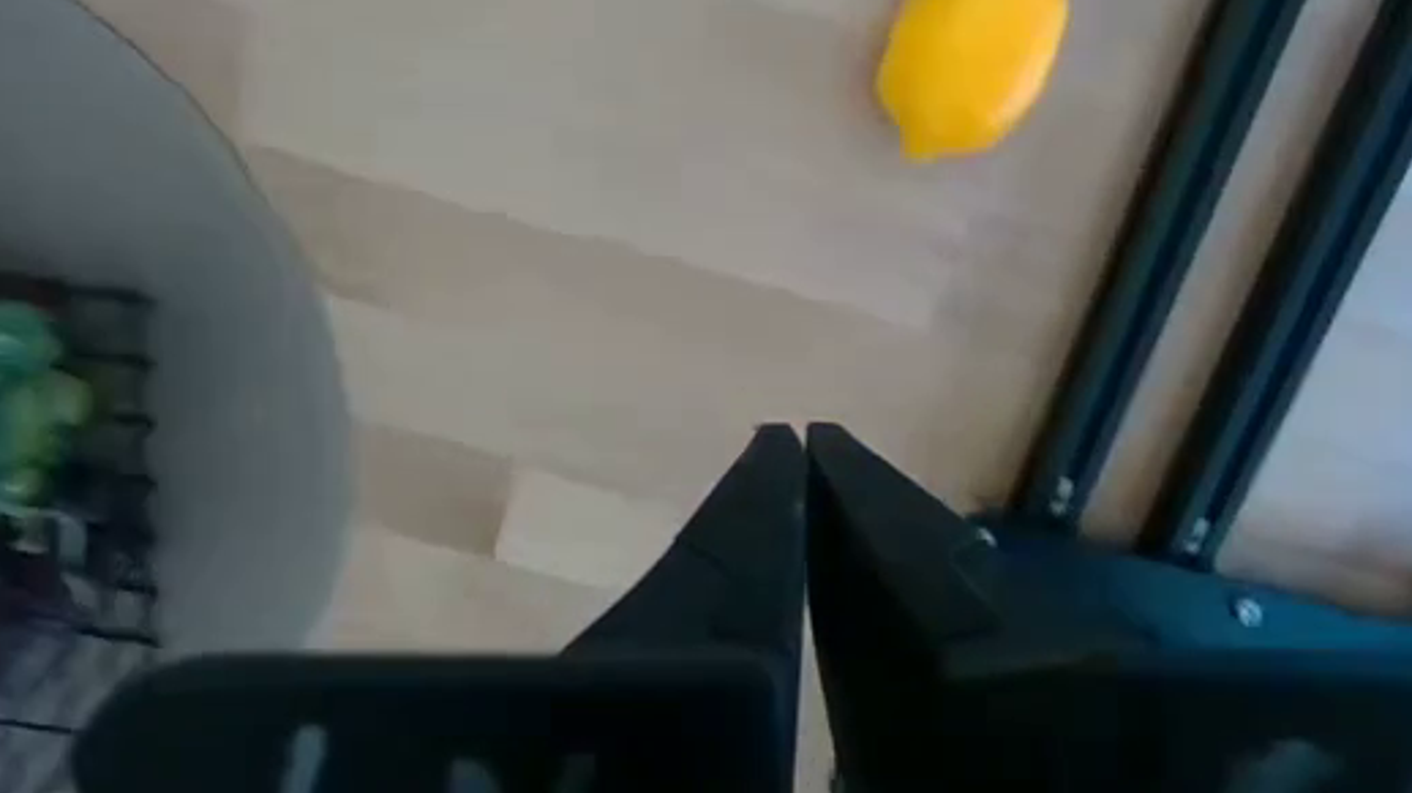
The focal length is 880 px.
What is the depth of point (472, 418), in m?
0.344
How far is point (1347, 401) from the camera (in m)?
0.324
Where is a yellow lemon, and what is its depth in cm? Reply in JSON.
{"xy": [977, 36], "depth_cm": 26.5}
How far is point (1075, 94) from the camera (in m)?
0.297
